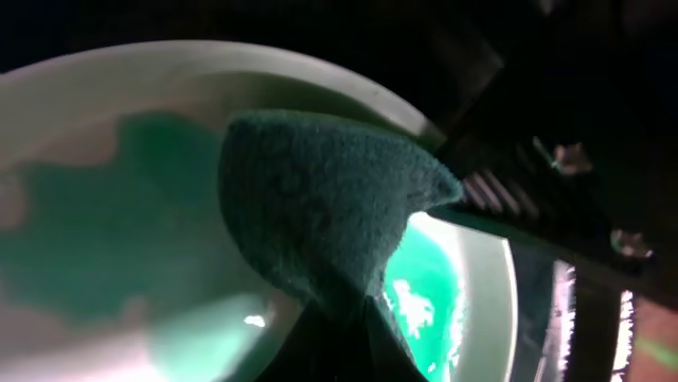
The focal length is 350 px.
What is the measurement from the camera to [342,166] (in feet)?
0.312

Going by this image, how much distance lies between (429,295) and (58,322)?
4.91 inches

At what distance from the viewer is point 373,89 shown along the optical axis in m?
0.110

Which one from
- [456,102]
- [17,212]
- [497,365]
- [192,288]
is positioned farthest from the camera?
[497,365]

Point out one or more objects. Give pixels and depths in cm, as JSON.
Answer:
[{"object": "dark green sponge", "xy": [317, 202], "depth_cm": 9.4}]

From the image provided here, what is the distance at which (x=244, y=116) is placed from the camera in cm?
9.7

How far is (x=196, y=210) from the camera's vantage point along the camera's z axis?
0.106 m

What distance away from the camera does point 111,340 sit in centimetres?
10.1

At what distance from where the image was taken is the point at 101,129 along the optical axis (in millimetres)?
89

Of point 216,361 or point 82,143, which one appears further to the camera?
point 216,361

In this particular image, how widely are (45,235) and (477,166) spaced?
12.2 cm

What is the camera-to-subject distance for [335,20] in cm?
11.0

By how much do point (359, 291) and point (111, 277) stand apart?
0.072m

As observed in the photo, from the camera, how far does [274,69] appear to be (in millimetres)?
98

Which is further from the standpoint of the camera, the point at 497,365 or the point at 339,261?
the point at 497,365

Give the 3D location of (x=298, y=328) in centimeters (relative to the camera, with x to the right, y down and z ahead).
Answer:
(-0.9, 2.9, 7.2)

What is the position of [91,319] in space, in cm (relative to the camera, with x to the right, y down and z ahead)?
(-7.2, 3.7, 9.8)
